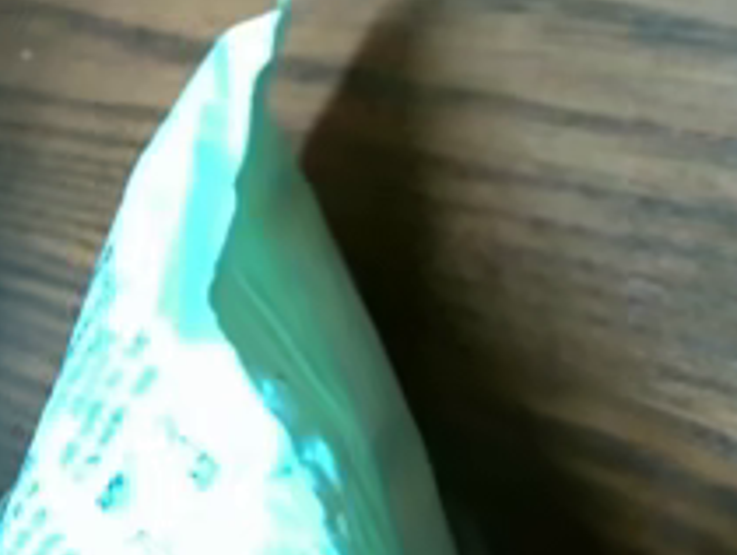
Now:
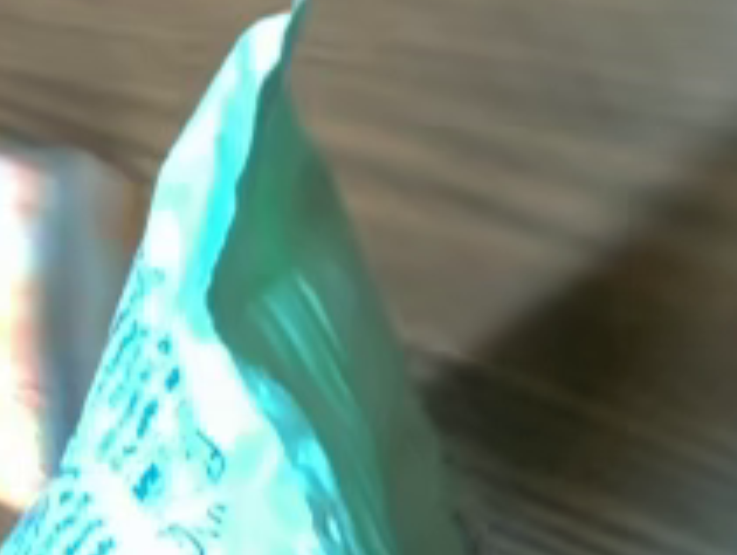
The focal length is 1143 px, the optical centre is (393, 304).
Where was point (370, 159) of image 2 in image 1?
out of view
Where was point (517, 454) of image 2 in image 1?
hidden
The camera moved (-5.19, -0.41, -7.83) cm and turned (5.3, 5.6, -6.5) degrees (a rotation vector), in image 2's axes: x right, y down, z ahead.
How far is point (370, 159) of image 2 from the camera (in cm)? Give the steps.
Same point in image 1: out of view, so can't triangulate
Depth ≈ 20.3 cm
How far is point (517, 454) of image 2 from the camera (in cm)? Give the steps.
Same point in image 1: hidden, so can't triangulate
Depth ≈ 19.5 cm
